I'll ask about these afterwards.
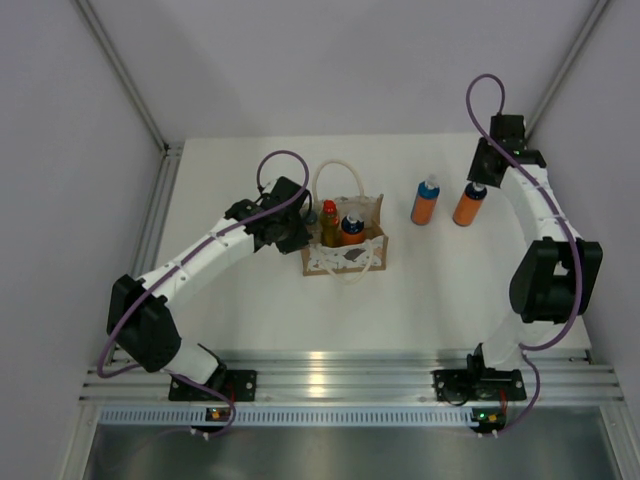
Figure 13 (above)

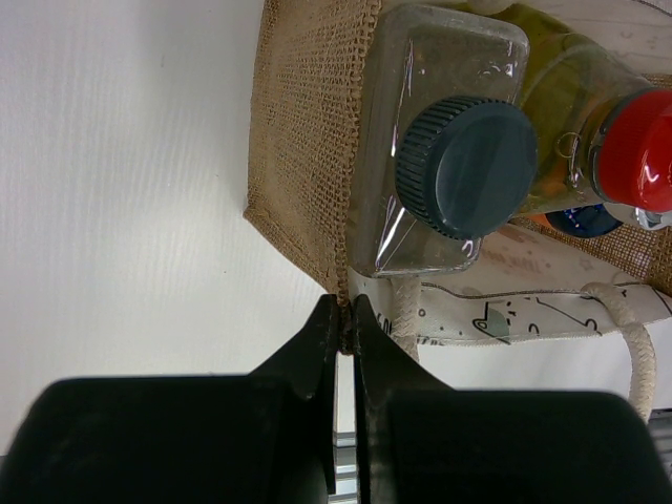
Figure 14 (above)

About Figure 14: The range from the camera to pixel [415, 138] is 9.9 centimeters.
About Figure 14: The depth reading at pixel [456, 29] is 10.1 centimeters.
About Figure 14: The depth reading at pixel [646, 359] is 18.7 centimeters.
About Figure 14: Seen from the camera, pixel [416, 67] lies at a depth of 10.0 centimeters.
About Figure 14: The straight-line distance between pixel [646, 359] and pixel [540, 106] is 14.0 centimeters.
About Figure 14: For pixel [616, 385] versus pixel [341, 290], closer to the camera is pixel [341, 290].
